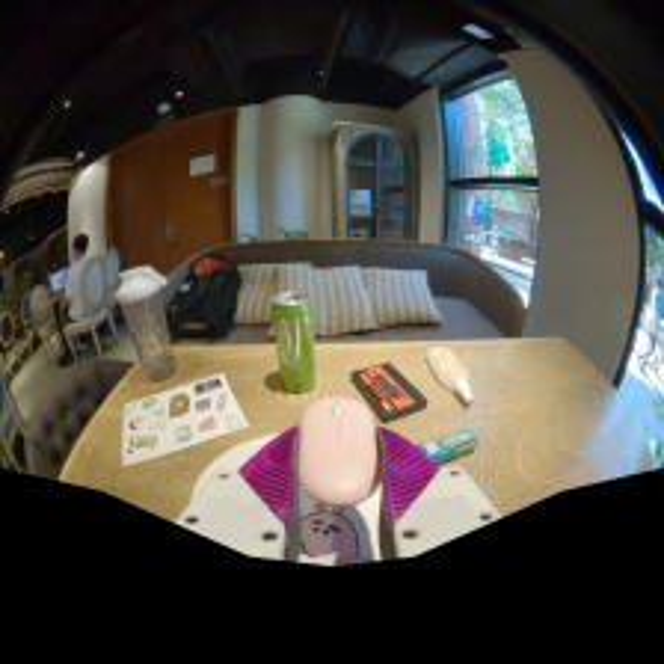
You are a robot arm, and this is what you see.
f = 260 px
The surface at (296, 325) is 119 mm above the table.
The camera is 272 mm above the table.
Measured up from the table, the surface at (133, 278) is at 202 mm.
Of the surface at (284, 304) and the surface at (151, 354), the surface at (151, 354) is lower.
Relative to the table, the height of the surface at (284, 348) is 80 mm.
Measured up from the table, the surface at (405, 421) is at 0 mm.
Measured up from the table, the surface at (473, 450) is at 0 mm.
